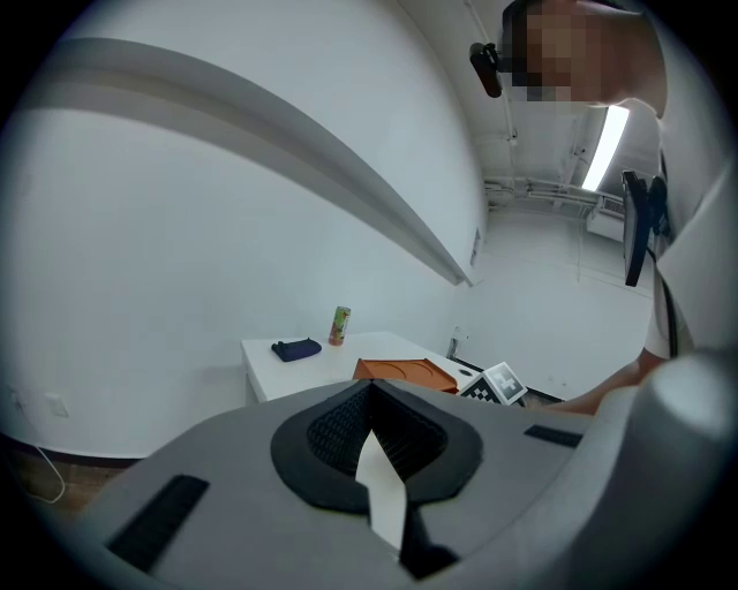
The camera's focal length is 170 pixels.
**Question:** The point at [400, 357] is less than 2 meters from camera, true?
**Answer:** Yep

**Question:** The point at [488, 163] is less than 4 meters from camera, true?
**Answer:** Yep

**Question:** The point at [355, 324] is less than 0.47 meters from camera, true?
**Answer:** Nope

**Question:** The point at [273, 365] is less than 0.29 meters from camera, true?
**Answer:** Nope

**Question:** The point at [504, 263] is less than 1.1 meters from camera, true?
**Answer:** Nope

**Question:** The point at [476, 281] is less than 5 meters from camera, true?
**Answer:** Yep

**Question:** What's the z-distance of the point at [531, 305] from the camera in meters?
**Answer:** 2.25 meters

